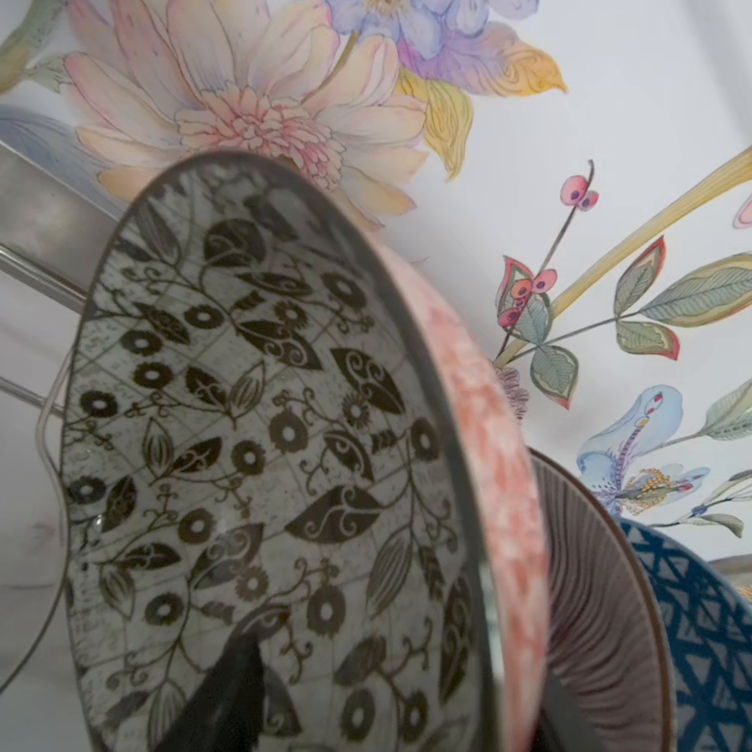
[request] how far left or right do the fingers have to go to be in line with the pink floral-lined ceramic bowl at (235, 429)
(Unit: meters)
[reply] 0.034 to the left
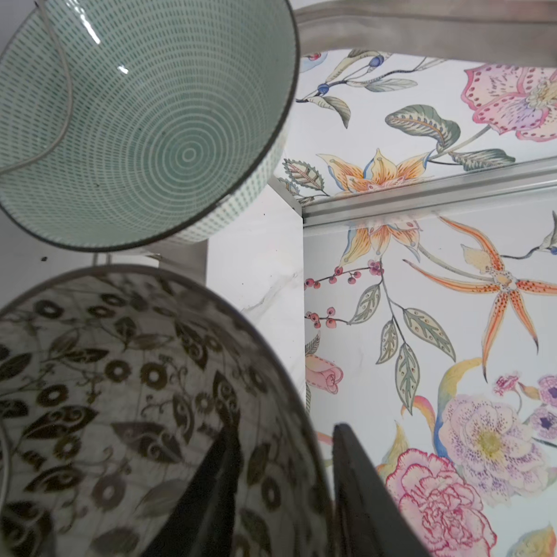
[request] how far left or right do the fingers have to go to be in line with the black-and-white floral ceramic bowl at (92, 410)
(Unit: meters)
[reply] 0.070 to the left
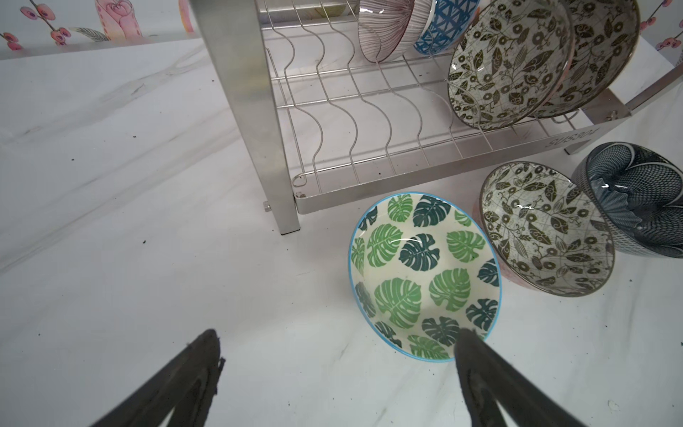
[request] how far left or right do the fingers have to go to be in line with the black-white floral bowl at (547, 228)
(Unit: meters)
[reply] 0.223 to the right
